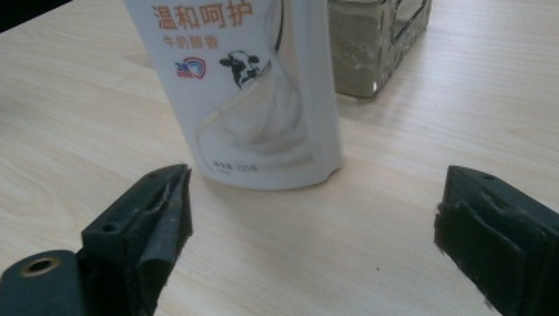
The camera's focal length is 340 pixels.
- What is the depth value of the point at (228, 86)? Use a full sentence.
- From the lens, the point at (228, 86) is about 0.159 m away.
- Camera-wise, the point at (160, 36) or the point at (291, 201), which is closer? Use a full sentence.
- Depth-wise, of the point at (160, 36) and the point at (291, 201), the nearer is the point at (160, 36).
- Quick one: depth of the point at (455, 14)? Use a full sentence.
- From where the picture was taken, the point at (455, 14) is about 0.348 m away.
